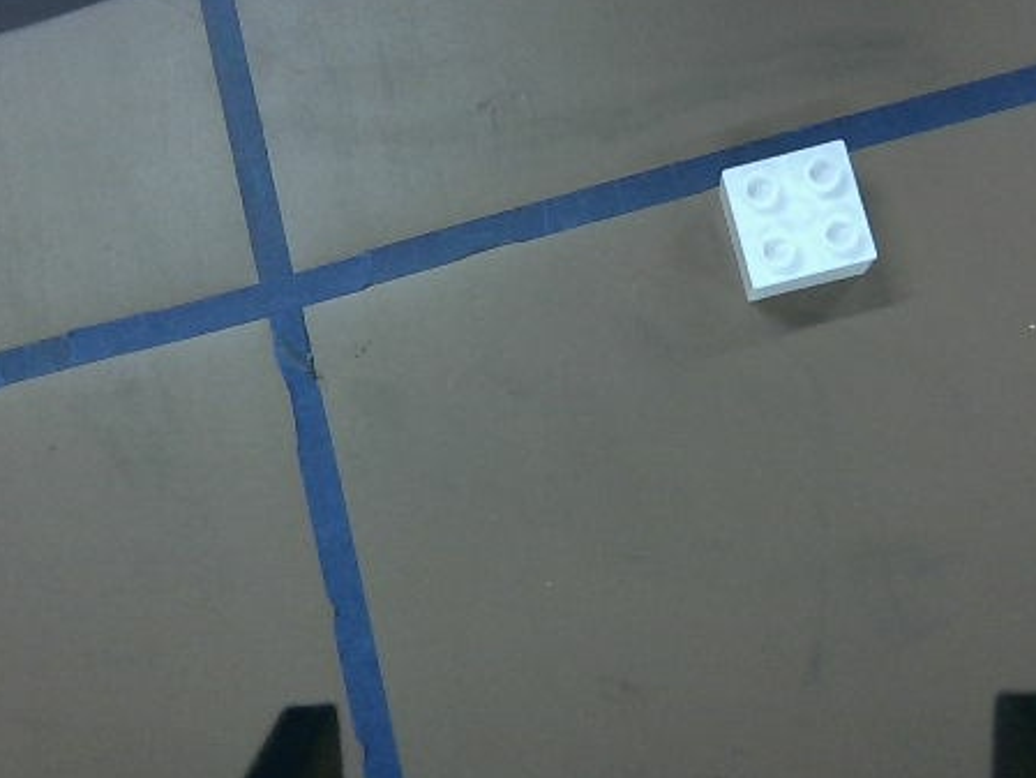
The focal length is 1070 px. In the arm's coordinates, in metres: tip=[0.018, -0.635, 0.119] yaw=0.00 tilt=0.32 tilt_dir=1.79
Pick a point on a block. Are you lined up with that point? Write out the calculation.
Block: at (794, 206)
Where the gripper would land: (665, 656)
Error right in the picture ≈ 0.036 m
Error up in the picture ≈ 0.110 m
Picture right, in the arm's axes = (cos(yaw), sin(yaw)) = (cos(0.00), sin(0.00)) = (1.000, 0.000)
Picture up, in the arm's axes = (-sin(yaw), cos(yaw)) = (0.000, 1.000)
Move = error right × picture right + error up × picture up = 0.036 × (1.000, 0.000) + 0.110 × (0.000, 1.000) = (0.036, 0.110) m
Target = tip + move = (0.018, -0.635) + (0.036, 0.110) = (0.054, -0.525) m
Length of the move = √(0.036² + 0.110²) = 0.116 m
Lined up (within 0.02 m)? 0.116 ≥ 0.02, so no
